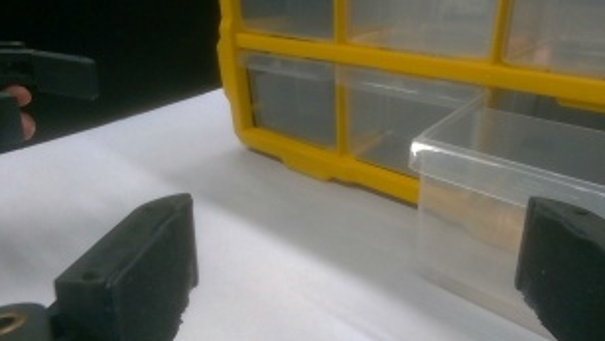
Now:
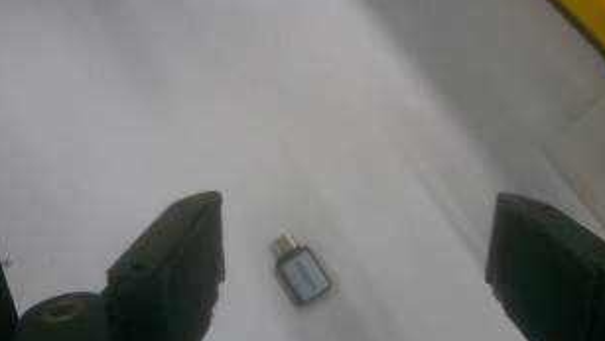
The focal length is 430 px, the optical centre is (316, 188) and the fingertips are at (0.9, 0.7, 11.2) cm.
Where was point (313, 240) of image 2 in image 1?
out of view
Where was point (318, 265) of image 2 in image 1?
out of view
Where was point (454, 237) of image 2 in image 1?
out of view
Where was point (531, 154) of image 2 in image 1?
[415, 281]
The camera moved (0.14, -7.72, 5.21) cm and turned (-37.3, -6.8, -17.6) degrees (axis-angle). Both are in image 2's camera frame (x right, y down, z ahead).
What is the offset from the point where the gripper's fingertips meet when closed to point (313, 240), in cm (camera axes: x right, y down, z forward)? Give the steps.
Match in image 1: out of view, so can't triangulate
Estimated depth: about 17.3 cm
Right of the camera = (x - centre x) * depth / focal length = (313 - 316) * 17.3 / 430 = -0.1 cm
Down from the camera = (y - centre y) * depth / focal length = (240 - 188) * 17.3 / 430 = 2.1 cm
From the fingertips = (right, down, depth) - fingertips = (-0.1, 2.1, 17.3) - (0.9, 0.7, 11.2) = (-1.0, 1.4, 6.1) cm
Is that point where the fingertips would close? no
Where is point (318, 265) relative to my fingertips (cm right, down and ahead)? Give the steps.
Match in image 1: out of view, so can't triangulate
Estimated depth: about 16.3 cm
Right of the camera = (x - centre x) * depth / focal length = (318 - 316) * 16.3 / 430 = 0.1 cm
Down from the camera = (y - centre y) * depth / focal length = (265 - 188) * 16.3 / 430 = 2.9 cm
From the fingertips = (right, down, depth) - fingertips = (0.1, 2.9, 16.3) - (0.9, 0.7, 11.2) = (-0.8, 2.2, 5.1) cm
Is that point where the fingertips would close? no
